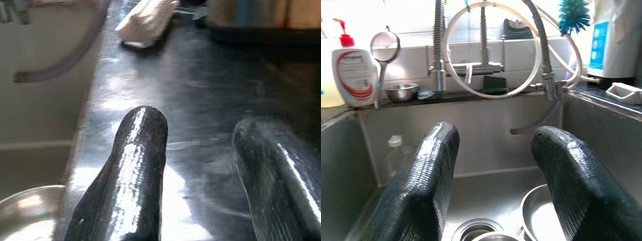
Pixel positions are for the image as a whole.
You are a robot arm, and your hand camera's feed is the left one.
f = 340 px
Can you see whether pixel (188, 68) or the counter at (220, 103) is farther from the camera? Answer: pixel (188, 68)
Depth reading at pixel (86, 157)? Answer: about 15.3 centimeters
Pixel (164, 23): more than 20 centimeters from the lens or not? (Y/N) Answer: Y
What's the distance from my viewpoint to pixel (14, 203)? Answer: about 40.9 centimeters
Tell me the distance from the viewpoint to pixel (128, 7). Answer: about 32.6 centimeters
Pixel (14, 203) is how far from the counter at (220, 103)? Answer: about 33.0 centimeters
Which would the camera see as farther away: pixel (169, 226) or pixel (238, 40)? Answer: pixel (238, 40)
